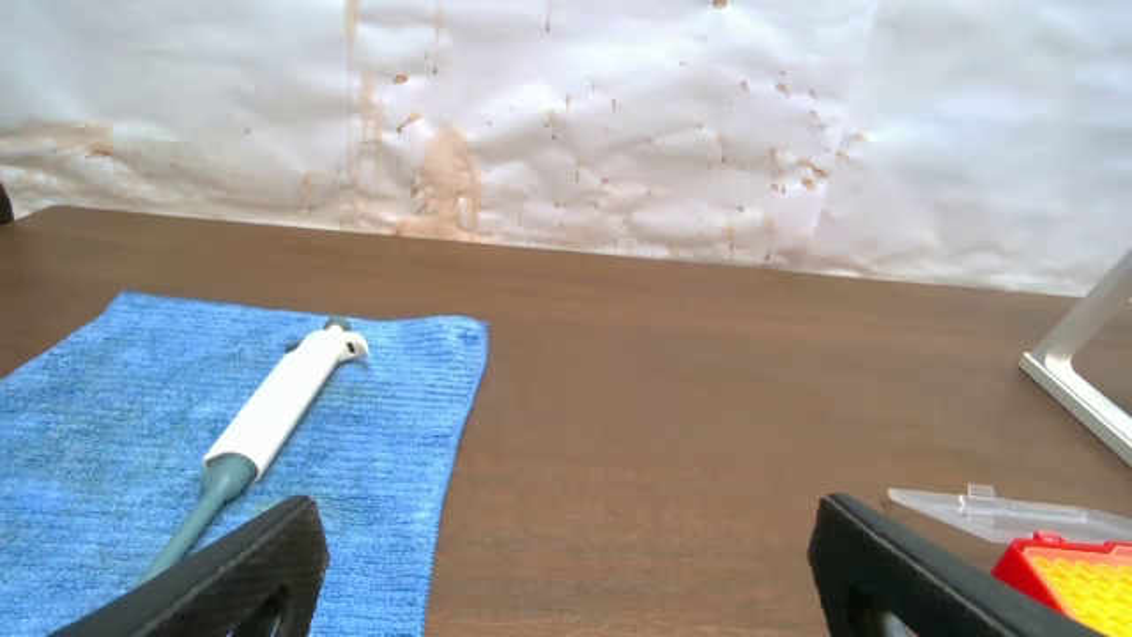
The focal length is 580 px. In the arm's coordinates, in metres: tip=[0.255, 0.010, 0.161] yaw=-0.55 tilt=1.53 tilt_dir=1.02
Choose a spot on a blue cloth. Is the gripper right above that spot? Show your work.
Blue cloth: pixel (119, 406)
Where the gripper would land: below the picture
Error right in the picture ≈ -0.267 m
Error up in the picture ≈ 0.195 m
Picture right, in the arm's axes = (cos(yaw), sin(yaw)) = (cos(-0.55), sin(-0.55)) = (0.853, -0.523)
Picture up, in the arm's axes = (-sin(yaw), cos(yaw)) = (0.523, 0.853)
Move = error right × picture right + error up × picture up = -0.267 × (0.853, -0.523) + 0.195 × (0.523, 0.853) = (-0.126, 0.306) m
Target = tip + move = (0.255, 0.010) + (-0.126, 0.306) = (0.129, 0.316) m
Length of the move = √((-0.126)² + 0.306²) = 0.331 m
Lined up (within 0.02 m)? 0.331 ≥ 0.02, so no
